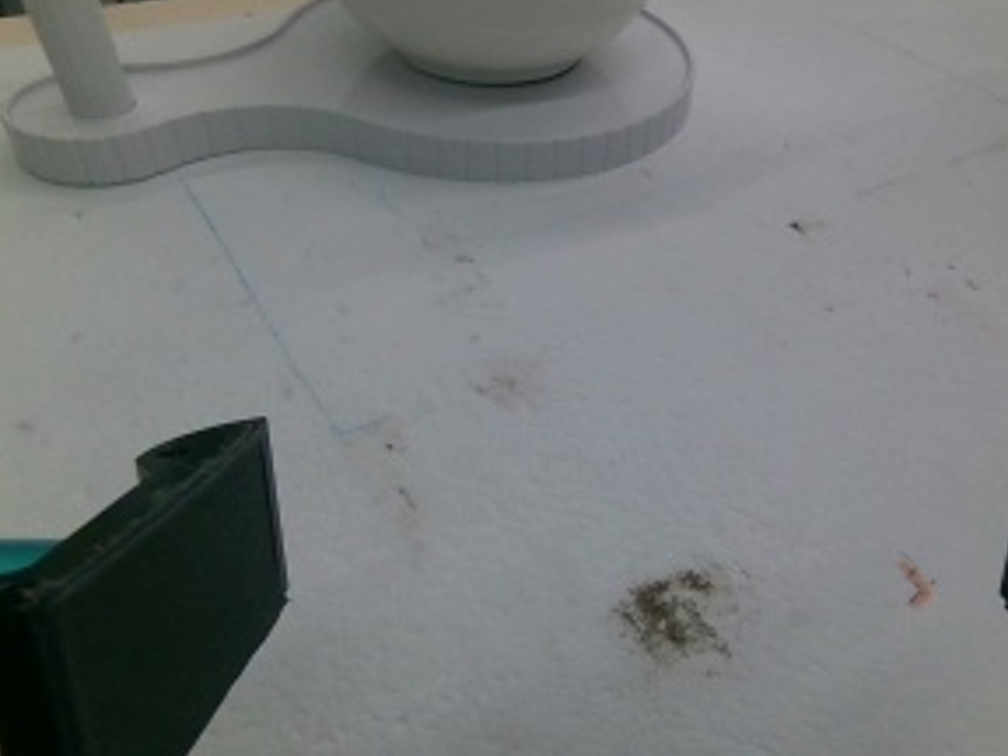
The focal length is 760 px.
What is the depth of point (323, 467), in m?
0.176
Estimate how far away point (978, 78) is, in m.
0.379
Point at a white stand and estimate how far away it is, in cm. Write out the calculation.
Position in the image: (313, 89)
Opposite edges: (26, 87), (691, 87)
Apparent size = 691 - 26 = 665 px
Physical size ≈ 24.2 cm
Distance from the camera = focal length * physical size / apparent size = 760 * 24.2 / 665 = 27.7 cm
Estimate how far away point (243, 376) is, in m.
0.194
